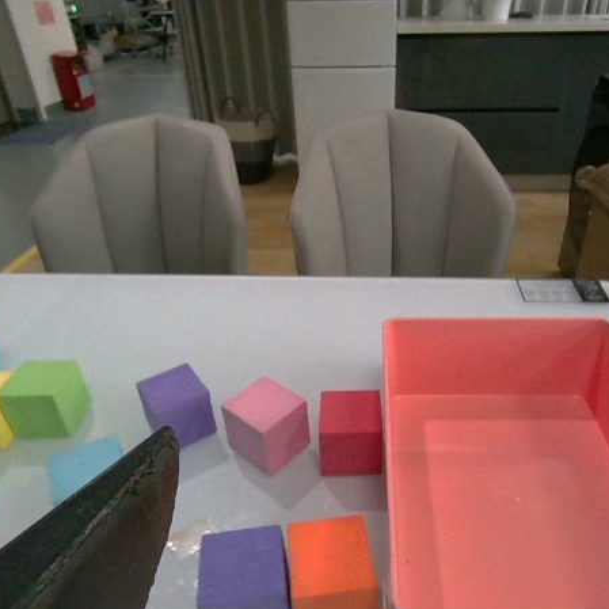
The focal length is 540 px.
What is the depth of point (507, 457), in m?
0.544
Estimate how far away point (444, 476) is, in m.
0.525
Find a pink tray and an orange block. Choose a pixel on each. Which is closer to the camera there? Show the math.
Pink tray: at (514, 415), depth ≈ 59.6 cm
Orange block: at (334, 582), depth ≈ 37.3 cm
Comparison: 37.3 < 59.6
Closer: orange block
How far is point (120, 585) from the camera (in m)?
0.080
